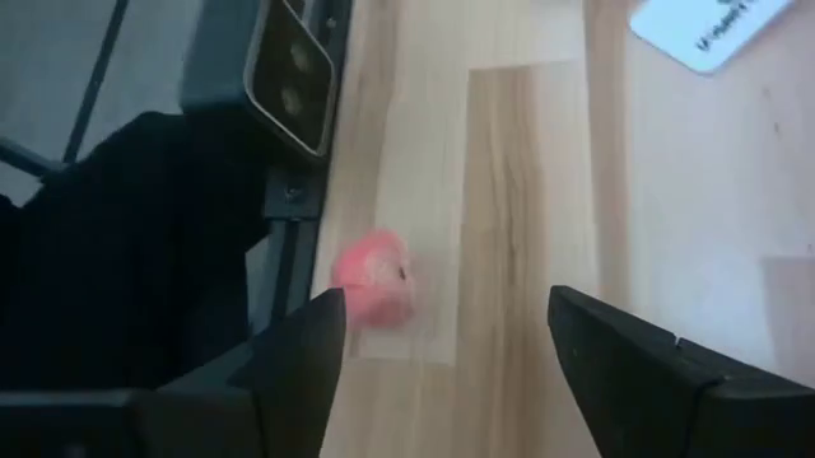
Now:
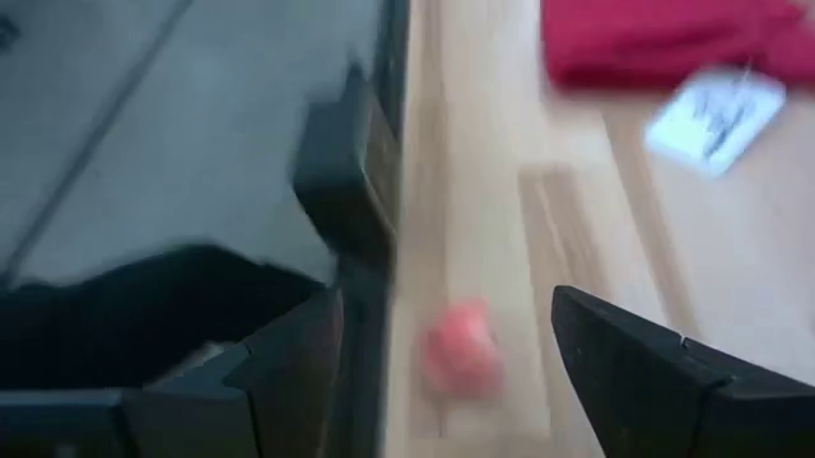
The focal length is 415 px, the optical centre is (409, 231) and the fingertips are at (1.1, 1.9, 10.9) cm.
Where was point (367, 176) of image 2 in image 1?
[256, 102]
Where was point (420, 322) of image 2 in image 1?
[345, 248]
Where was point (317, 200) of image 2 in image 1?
[208, 122]
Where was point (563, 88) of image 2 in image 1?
out of view
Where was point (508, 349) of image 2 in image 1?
[426, 279]
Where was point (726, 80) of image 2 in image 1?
out of view
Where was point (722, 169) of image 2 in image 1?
[719, 61]
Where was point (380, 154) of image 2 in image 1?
[289, 64]
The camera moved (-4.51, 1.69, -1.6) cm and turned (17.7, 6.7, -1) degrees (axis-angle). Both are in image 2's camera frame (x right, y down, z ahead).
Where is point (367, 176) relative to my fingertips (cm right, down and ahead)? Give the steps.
In image 1: (256, 102)
Lens distortion: small
With the camera's turn undone = (256, 102) rotated by (-17.7, -6.7, 1) degrees = (208, 228)
Shift in x = 208 − 367 = -159 px
Pixels from centre = 208 − 409 = -201 px
Depth = (focal length × move right − pixels from centre × move ahead) / shift = (415 × (-4.51) − (-201) × (-1.6)) / (-159) = (-1871.65 − 321.6) / (-159) = -2193.25 / (-159) = 13.8 cm
Right of the camera = (x − centre x) × depth / focal length = (367 − 409) × 13.8 / 415 = -1.4 cm
Down from the camera = (y − centre y) × depth / focal length = (176 − 231) × 13.8 / 415 = -1.8 cm
From the fingertips = (right, down, depth) − fingertips = (-1.4, -1.8, 13.8) − (1.1, 1.9, 10.9) = (-2.5, -3.7, 2.9) cm
Between the fingers? no
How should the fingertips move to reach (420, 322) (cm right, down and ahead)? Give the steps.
In image 1: (345, 248)
Lens distortion: small
With the camera's turn undone = (345, 248) rotated by (-17.7, -6.7, 1) degrees = (286, 383)
Shift in x = 286 − 420 = -134 px
Pixels from centre = 286 − 409 = -123 px
Depth = (focal length × move right − pixels from centre × move ahead) / shift = (415 × (-4.51) − (-123) × (-1.6)) / (-134) = (-1871.65 − 196.8) / (-134) = -2068.45 / (-134) = 15.4 cm
Right of the camera = (x − centre x) × depth / focal length = (420 − 409) × 15.4 / 415 = 0.4 cm
Down from the camera = (y − centre y) × depth / focal length = (322 − 231) × 15.4 / 415 = 3.4 cm
From the fingertips = (right, down, depth) − fingertips = (0.4, 3.4, 15.4) − (1.1, 1.9, 10.9) = (-0.7, 1.5, 4.5) cm
Between the fingers? no
